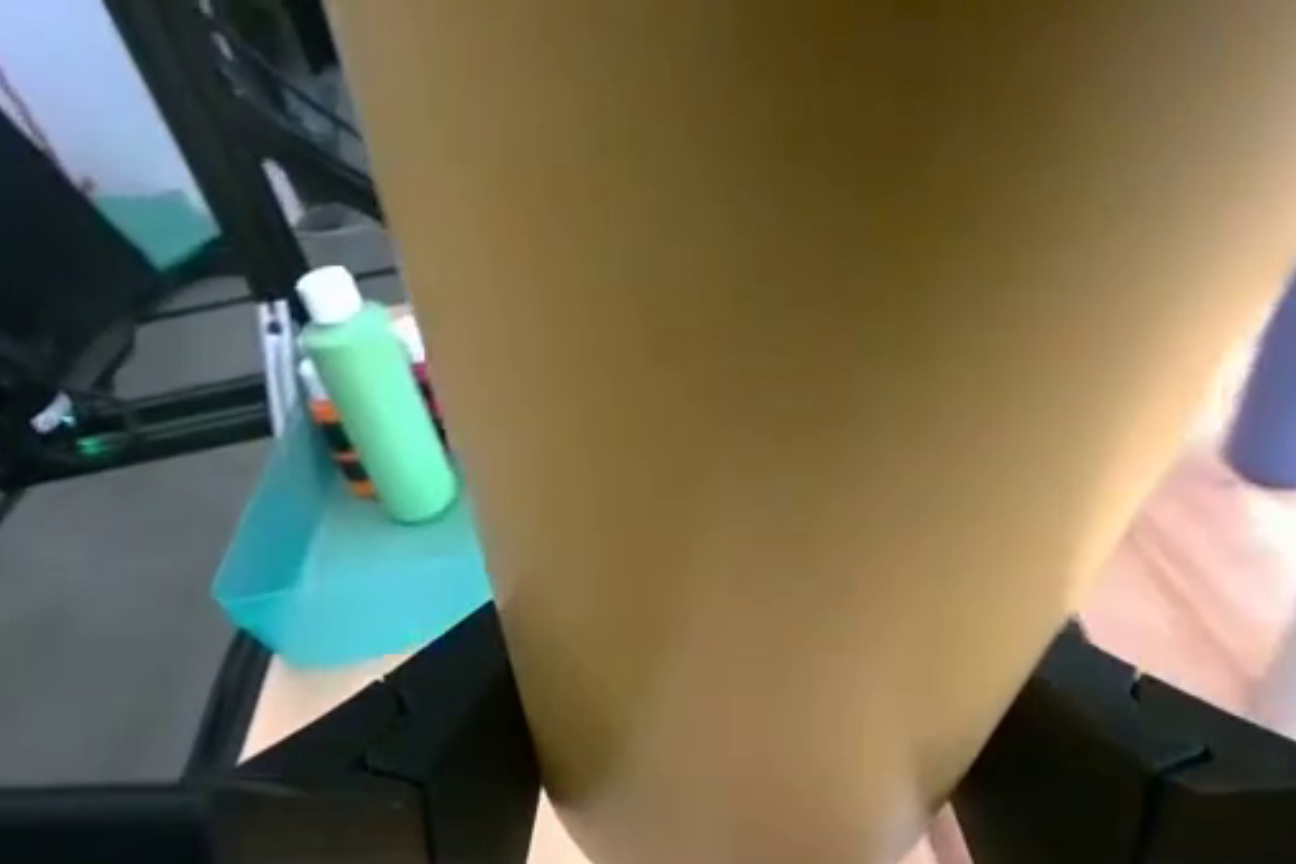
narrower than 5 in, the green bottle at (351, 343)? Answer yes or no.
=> Yes
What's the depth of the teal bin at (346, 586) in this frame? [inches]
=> 16.1 in
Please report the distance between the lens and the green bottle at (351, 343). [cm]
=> 45.6 cm
